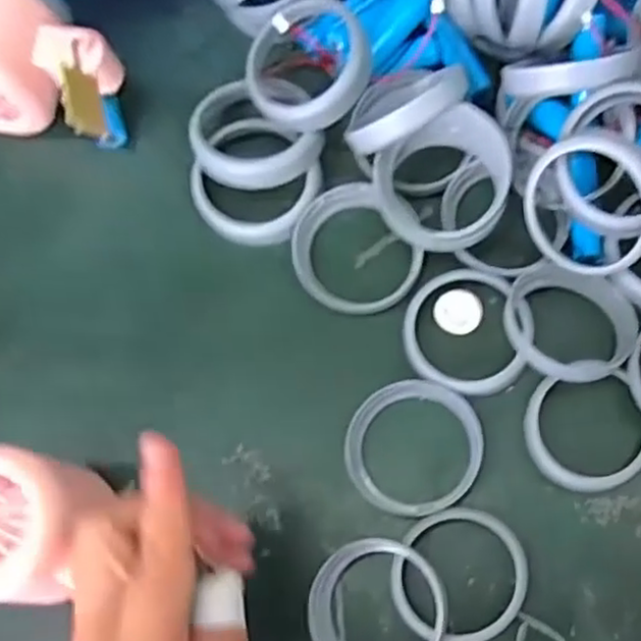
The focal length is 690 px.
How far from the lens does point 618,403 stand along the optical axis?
28.4 cm

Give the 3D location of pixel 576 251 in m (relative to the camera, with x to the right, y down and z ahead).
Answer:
(0.117, -0.031, 0.306)

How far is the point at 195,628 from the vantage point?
0.233m

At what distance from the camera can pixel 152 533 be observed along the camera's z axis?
23.8 cm

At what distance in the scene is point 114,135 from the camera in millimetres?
375

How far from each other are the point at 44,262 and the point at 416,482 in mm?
202

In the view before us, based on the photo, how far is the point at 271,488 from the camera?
1.036 ft

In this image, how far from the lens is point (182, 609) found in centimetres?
23.1

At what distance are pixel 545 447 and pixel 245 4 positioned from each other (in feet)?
0.810

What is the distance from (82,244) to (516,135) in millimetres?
209

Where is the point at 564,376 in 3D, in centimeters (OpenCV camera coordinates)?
(10.7, 2.4, 28.7)

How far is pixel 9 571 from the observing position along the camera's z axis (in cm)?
27.2

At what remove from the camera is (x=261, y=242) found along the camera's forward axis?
34.8 cm

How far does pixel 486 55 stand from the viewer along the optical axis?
357 mm

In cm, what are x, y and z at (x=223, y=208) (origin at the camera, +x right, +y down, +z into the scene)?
(-3.7, -4.6, 35.4)

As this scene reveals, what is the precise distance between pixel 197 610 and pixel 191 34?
11.19 inches
